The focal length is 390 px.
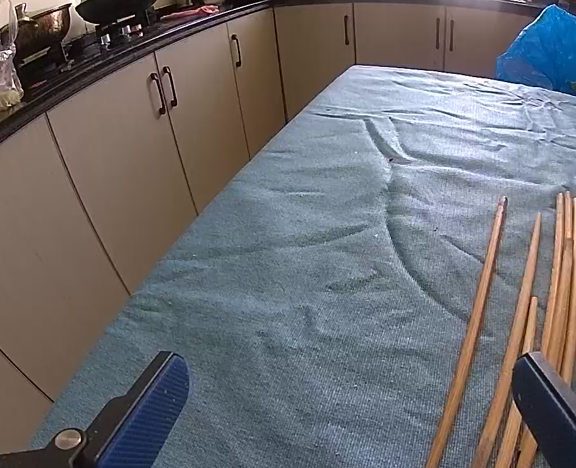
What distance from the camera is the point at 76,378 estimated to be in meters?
0.210

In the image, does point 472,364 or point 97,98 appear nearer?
point 472,364

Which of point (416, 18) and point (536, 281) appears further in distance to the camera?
point (416, 18)

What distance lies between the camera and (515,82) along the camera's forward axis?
2.193ft

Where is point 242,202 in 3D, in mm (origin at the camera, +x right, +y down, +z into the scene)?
(-39, -27, 331)

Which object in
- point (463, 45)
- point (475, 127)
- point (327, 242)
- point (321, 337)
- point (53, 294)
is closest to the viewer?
point (321, 337)

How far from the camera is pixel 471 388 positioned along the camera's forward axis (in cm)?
17.5

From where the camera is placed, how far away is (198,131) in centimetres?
125.2

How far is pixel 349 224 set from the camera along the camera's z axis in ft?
0.963

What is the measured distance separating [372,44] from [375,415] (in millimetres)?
1567

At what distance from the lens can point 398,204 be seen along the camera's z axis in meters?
0.304

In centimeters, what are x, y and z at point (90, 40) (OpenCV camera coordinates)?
(-73.3, -67.9, 113.7)

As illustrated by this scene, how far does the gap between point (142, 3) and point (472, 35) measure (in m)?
1.222

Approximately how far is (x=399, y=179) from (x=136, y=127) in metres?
0.883

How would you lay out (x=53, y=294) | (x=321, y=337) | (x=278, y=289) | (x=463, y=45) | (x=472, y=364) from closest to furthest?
(x=472, y=364), (x=321, y=337), (x=278, y=289), (x=53, y=294), (x=463, y=45)

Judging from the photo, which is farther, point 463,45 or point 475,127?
point 463,45

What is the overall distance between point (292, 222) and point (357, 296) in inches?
3.55

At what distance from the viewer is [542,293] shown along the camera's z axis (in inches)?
8.40

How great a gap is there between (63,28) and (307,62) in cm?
106.8

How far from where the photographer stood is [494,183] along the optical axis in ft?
1.033

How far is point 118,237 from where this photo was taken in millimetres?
1006

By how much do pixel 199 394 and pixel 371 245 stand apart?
0.506ft

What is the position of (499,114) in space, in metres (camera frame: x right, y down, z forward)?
(0.270, -0.159, 0.433)
